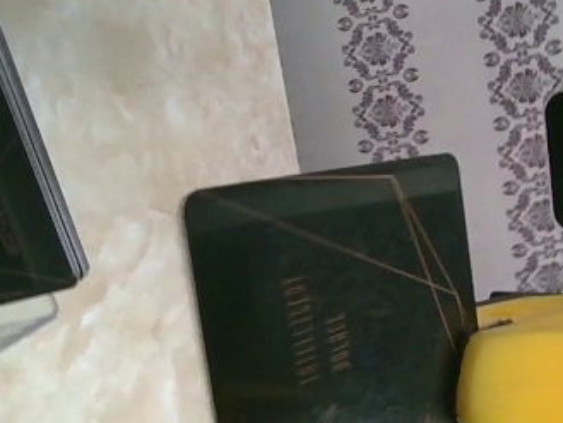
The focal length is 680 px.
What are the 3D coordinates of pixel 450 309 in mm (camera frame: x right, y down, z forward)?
(28, 16, 108)

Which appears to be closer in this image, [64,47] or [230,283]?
[230,283]

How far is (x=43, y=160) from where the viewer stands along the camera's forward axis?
0.720 ft

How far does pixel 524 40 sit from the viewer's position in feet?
1.910

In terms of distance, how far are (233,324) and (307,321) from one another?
1.1 cm

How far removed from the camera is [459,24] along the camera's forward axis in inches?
23.75

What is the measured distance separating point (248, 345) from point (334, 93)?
583mm

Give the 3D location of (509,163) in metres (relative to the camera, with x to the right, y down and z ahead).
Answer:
(0.209, -0.044, 0.599)

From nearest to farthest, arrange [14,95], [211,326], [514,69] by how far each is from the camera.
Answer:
[211,326]
[14,95]
[514,69]

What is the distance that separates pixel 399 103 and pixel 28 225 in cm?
46.7

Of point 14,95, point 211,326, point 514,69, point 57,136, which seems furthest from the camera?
point 514,69

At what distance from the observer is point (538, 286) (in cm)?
60.1

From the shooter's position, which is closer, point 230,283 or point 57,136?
point 230,283

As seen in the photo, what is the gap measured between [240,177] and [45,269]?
292mm

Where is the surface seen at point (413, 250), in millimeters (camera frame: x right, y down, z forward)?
(21, 6, 103)

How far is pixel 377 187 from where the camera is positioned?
0.324 ft

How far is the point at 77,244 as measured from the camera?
227 millimetres

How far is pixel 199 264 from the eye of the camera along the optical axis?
85mm

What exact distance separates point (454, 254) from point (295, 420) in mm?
37

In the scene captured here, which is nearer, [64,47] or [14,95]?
[14,95]

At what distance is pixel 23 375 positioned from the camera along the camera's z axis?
0.992ft

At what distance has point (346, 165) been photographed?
25.93 inches

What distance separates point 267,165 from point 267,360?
0.466m
